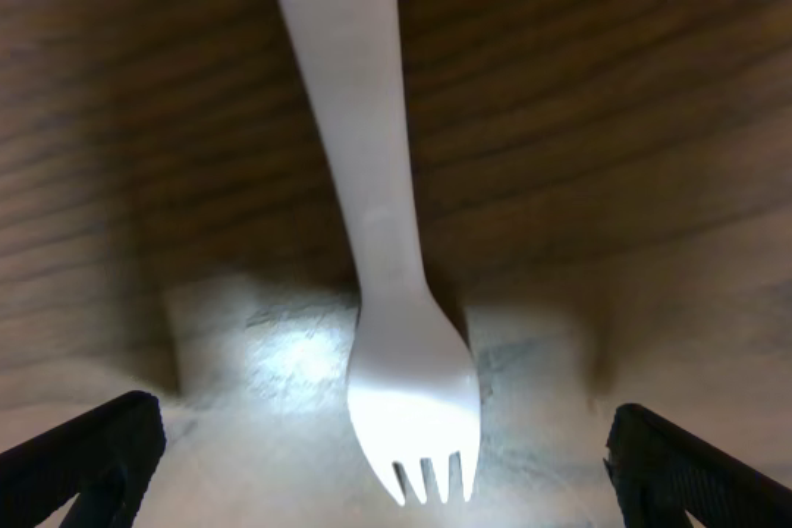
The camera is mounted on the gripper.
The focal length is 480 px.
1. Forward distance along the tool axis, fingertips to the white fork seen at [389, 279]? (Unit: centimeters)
Looks like 0.9 cm.
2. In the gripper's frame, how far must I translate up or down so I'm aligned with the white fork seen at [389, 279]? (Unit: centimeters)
The gripper should go 3.1 cm up.
